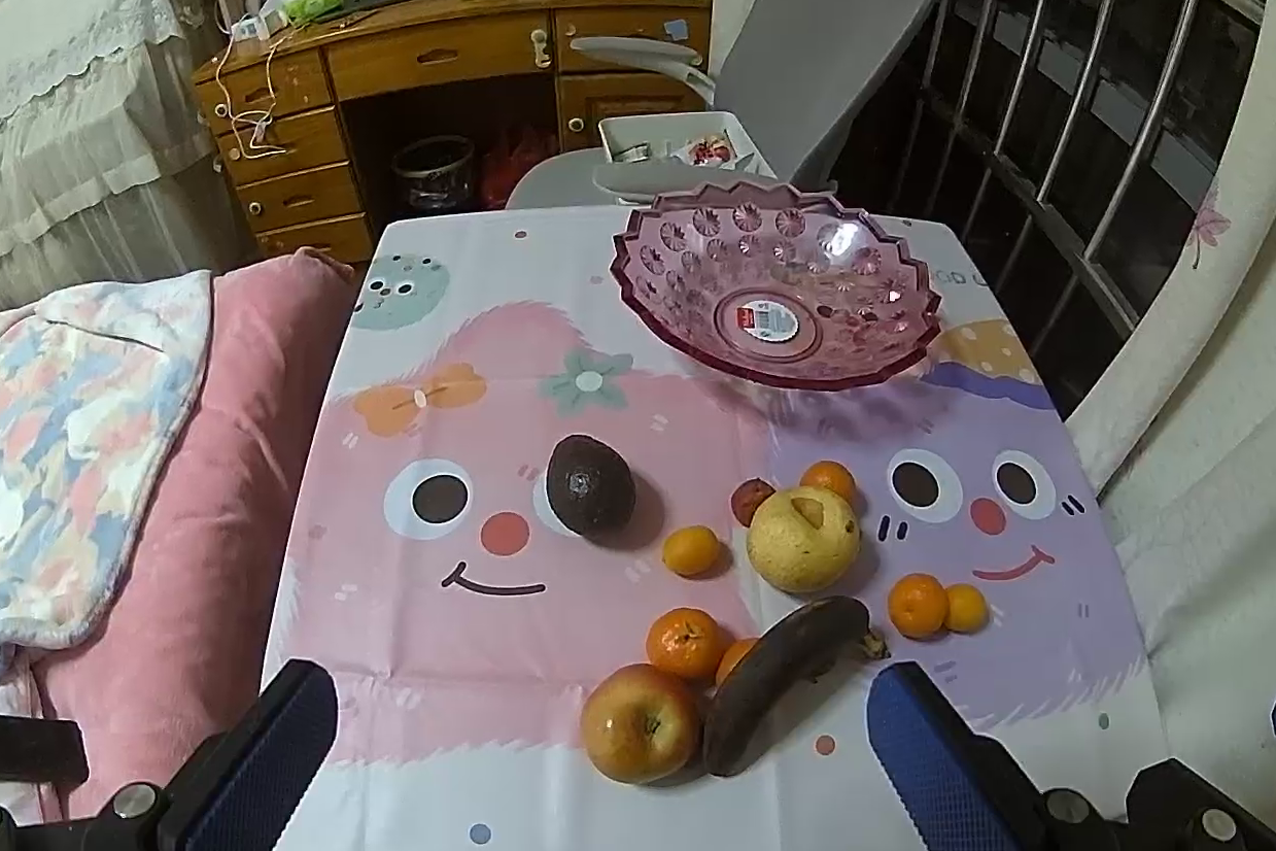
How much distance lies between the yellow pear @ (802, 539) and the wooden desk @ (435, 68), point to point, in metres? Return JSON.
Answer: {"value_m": 1.273}
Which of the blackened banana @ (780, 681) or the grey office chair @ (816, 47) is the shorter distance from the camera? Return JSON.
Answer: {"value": "blackened banana"}
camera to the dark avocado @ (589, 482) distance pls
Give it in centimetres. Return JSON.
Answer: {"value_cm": 39.7}
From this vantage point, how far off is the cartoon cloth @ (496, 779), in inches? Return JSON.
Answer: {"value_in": 13.6}
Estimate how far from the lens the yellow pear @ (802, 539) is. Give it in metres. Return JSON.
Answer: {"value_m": 0.359}
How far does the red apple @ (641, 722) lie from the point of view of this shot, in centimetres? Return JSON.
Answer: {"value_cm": 31.2}
